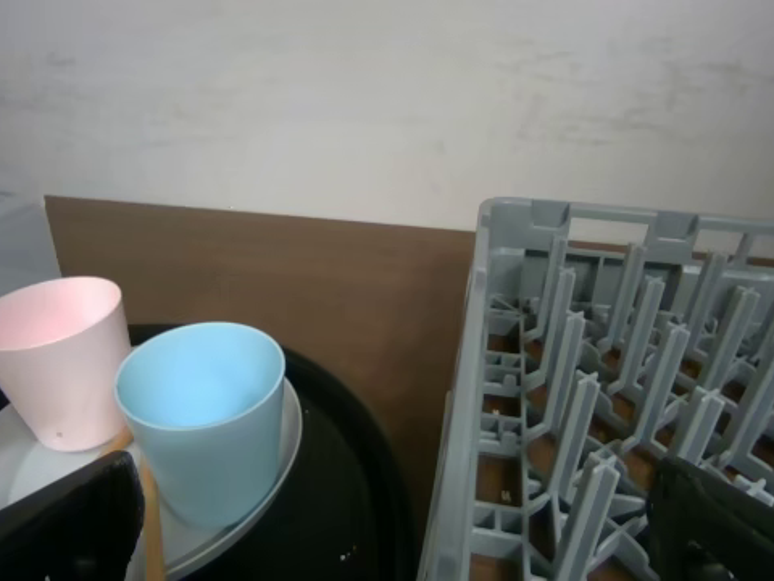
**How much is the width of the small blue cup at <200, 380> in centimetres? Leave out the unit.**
6.3

